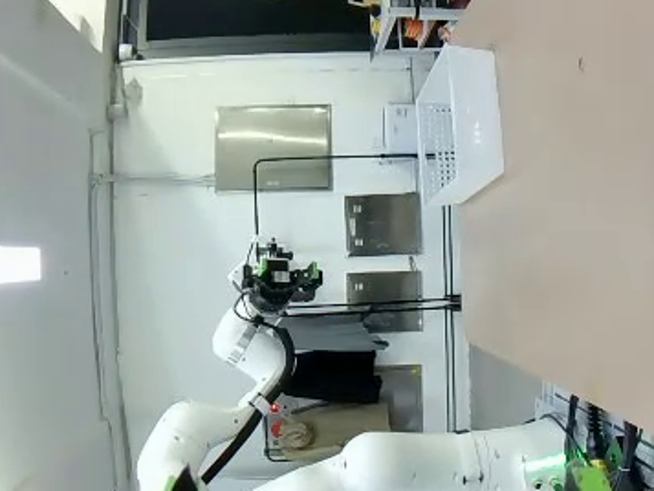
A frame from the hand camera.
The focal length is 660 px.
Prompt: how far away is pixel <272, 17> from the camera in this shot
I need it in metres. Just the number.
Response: 4.36

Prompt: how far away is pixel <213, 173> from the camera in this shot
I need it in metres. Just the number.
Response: 4.27

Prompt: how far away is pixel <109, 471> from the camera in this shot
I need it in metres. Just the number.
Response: 3.75

